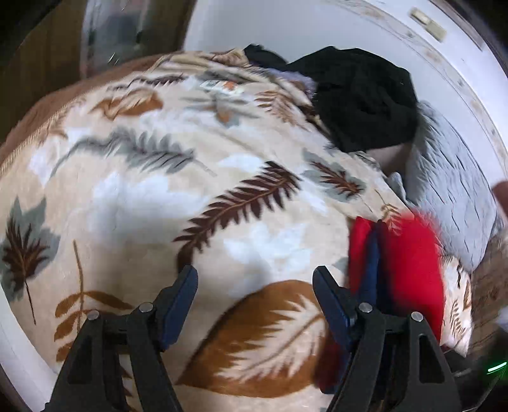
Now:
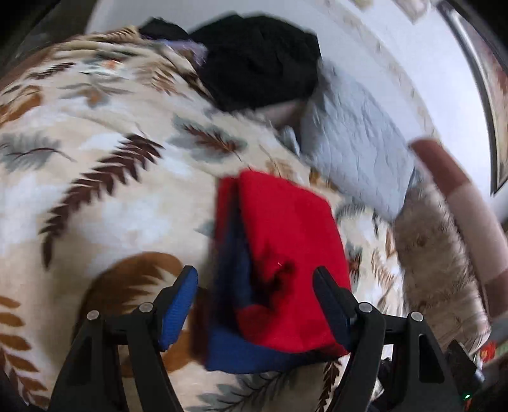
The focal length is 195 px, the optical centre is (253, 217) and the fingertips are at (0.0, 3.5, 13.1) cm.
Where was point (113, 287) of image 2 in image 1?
[254, 310]
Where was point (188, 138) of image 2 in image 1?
[316, 173]
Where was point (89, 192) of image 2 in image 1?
[235, 211]
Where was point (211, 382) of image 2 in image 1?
[316, 405]
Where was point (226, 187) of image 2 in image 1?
[359, 226]
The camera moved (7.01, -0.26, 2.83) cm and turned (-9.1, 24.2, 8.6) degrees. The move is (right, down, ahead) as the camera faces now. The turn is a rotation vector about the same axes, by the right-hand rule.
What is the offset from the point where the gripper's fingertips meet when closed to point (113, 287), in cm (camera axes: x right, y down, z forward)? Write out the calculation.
In image 1: (254, 310)
Lens distortion: too large to triangulate
Estimated depth ≈ 13.2 cm
Right of the camera ≈ -12.4 cm
Down from the camera ≈ 6.3 cm
From the fingertips = (right, down, depth) − fingertips = (-12.4, 6.3, 13.2) − (0.0, 3.5, 13.1) = (-12.4, 2.8, 0.1) cm
Would the fingertips close on that exact spot? no
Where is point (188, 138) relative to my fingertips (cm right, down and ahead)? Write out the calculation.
In image 1: (316, 173)
Lens distortion: too large to triangulate
Estimated depth ≈ 29.9 cm
Right of the camera ≈ -11.1 cm
Down from the camera ≈ -13.4 cm
From the fingertips = (right, down, depth) − fingertips = (-11.1, -13.4, 29.9) − (0.0, 3.5, 13.1) = (-11.1, -16.9, 16.8) cm
Would the fingertips close on that exact spot? no
